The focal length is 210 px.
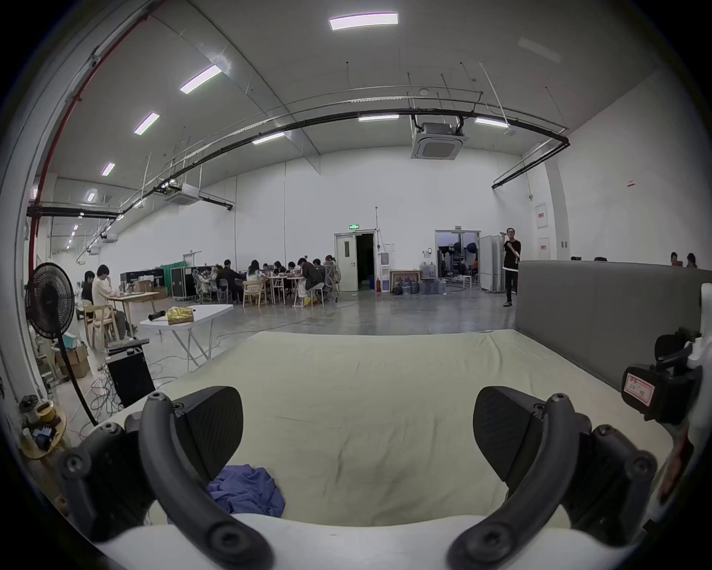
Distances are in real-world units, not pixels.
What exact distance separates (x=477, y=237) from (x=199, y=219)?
38.841 feet

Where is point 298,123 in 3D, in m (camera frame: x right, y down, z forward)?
(-1.068, -2.983, 3.055)

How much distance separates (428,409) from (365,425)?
0.228m

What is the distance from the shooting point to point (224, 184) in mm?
7584

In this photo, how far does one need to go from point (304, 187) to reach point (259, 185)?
205.3 centimetres

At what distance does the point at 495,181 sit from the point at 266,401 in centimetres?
882.8

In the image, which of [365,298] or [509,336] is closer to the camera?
[509,336]

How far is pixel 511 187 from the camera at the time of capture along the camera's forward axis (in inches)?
235.88

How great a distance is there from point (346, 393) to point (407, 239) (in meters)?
6.662

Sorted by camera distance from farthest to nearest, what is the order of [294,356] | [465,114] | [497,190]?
[497,190] → [465,114] → [294,356]

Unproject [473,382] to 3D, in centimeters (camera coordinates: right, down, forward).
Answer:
(49.1, 40.5, 73.7)

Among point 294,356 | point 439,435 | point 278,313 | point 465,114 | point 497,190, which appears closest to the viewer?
point 439,435

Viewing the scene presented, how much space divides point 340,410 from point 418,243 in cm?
679.6

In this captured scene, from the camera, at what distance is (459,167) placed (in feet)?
20.602

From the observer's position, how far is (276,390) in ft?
2.523

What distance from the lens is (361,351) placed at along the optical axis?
1181 mm

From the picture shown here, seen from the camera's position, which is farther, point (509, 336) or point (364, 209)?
point (364, 209)

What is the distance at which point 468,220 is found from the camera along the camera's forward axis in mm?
6477

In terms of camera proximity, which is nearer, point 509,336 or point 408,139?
point 509,336

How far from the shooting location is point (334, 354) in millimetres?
1150

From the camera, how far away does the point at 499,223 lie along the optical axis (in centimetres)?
627.3

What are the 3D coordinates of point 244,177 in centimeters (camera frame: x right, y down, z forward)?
(-475.7, -461.8, 742.4)

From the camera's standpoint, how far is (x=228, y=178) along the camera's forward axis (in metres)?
7.529
